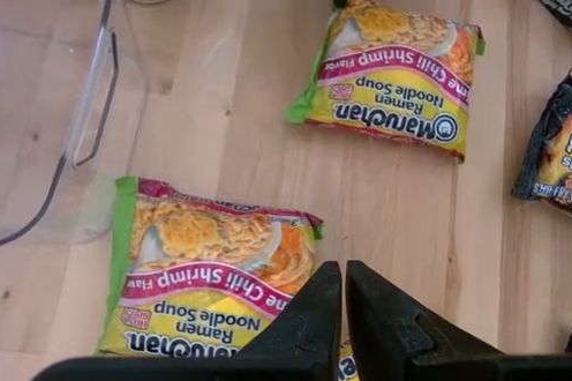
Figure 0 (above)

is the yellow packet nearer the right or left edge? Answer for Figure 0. Right.
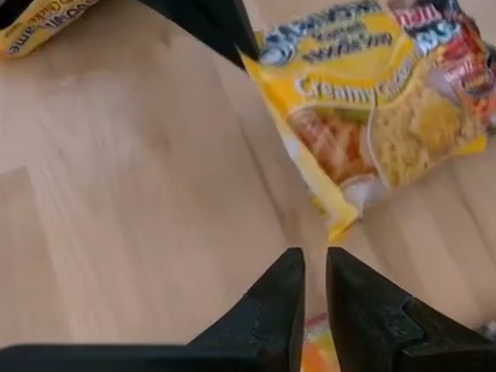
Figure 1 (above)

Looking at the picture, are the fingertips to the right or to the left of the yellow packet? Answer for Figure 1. Left.
